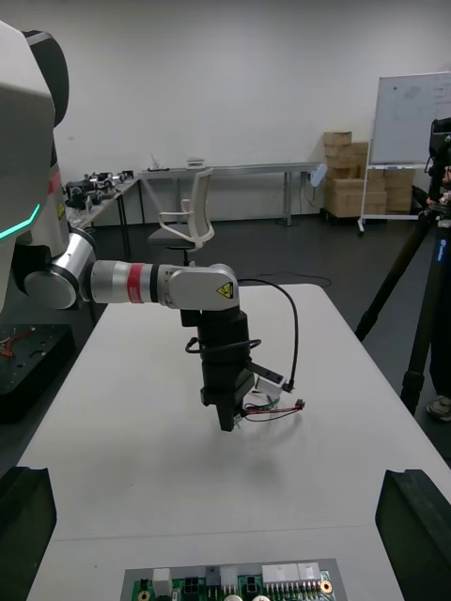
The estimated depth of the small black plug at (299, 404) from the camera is seven hundred twenty-four millimetres.
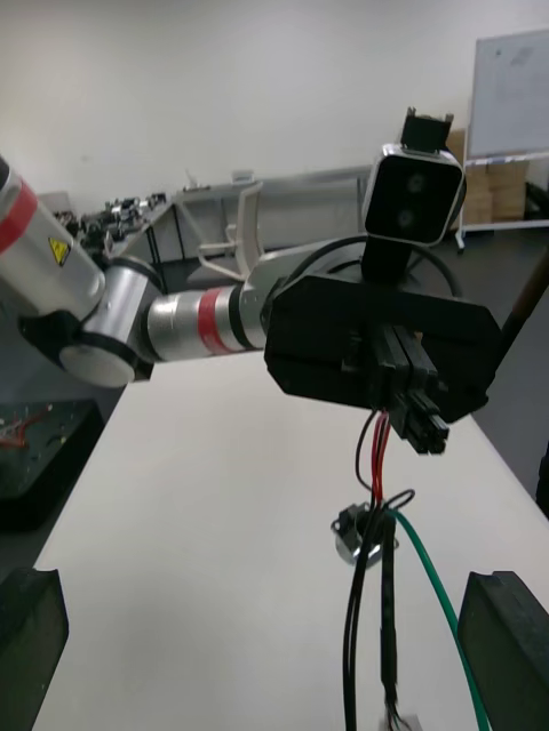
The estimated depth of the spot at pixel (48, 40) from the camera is four thousand one hundred sixty-two millimetres.
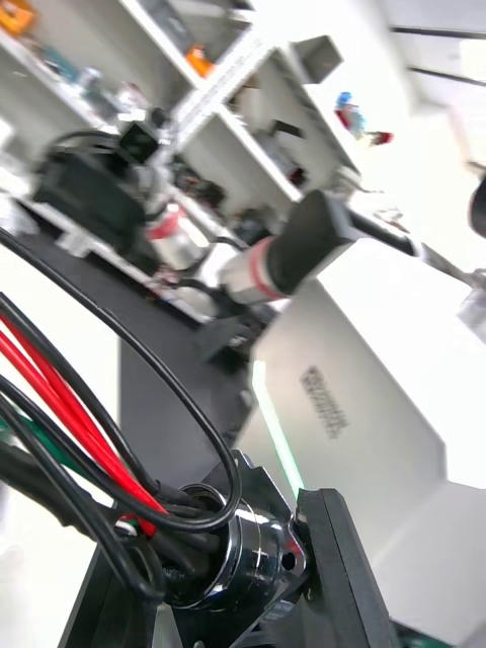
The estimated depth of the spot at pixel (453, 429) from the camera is two hundred three millimetres.
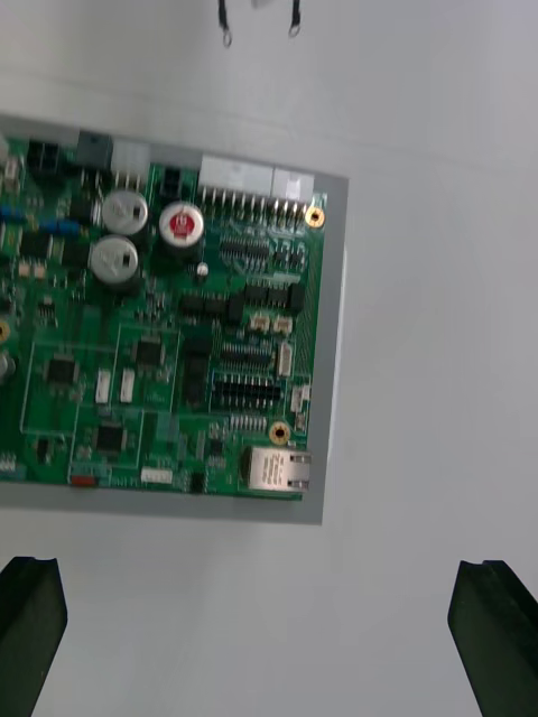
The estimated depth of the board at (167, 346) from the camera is one hundred eighty-seven millimetres.
